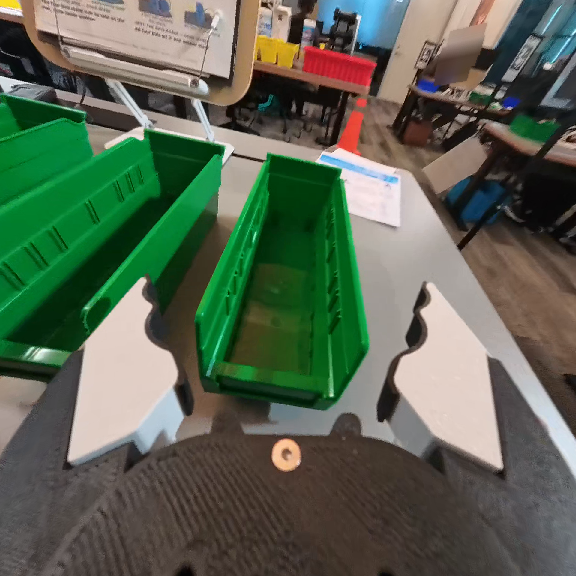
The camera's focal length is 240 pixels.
What's the camera's distance to the point at column 107, row 369?
7.2 cm.
What's the camera's distance to the point at column 353, row 39?
160.4 cm.
What's the camera's distance to the point at column 96, row 69?
37.4 cm.
What's the camera's distance to the point at column 10, row 214?
17.2 cm.
What's the camera's distance to the point at column 221, row 122?
274.7 cm.
What's the camera's distance to the point at column 190, row 151?
32.2 cm.
does the point at column 81, row 416 exceed 12 cm in distance from the camera
Return a boolean.
False
